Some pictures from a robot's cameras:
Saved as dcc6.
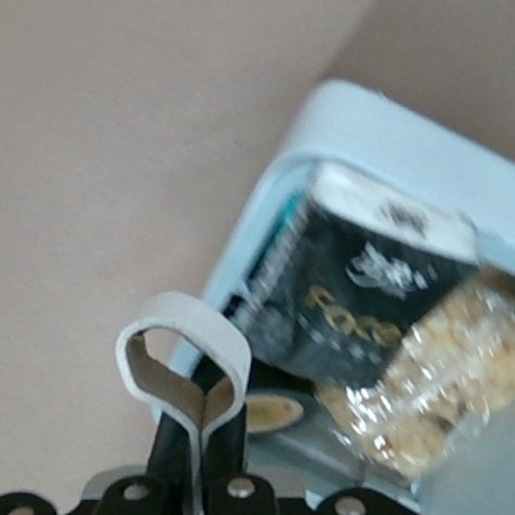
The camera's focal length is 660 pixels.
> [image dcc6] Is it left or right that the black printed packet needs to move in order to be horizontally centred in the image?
left
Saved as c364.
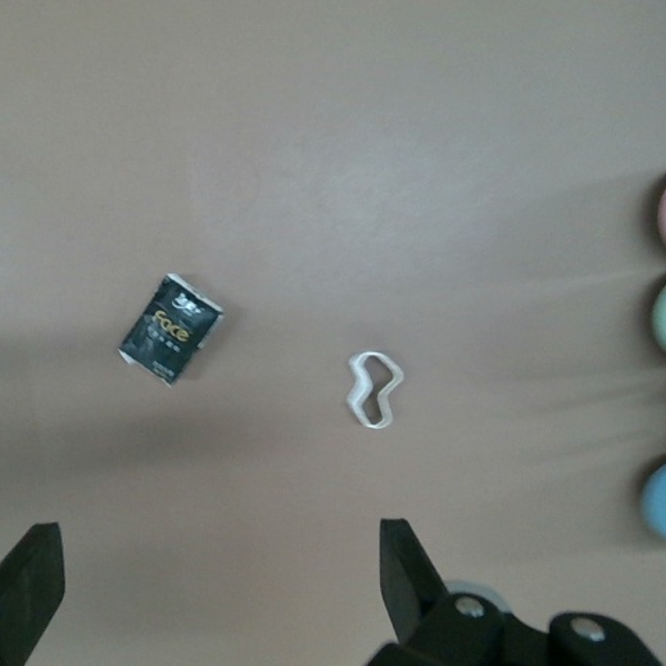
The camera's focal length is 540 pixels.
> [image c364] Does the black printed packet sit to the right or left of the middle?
left
